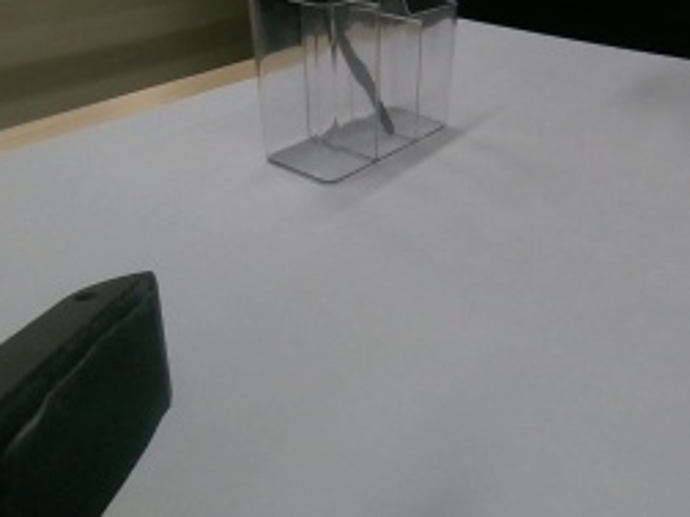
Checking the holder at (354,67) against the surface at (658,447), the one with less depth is the surface at (658,447).
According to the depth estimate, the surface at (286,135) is 36 cm from the camera.
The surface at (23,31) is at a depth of 146 cm.
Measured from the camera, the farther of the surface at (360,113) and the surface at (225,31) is the surface at (225,31).
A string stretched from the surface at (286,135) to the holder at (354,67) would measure 6 cm.
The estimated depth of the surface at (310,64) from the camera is 32 cm.
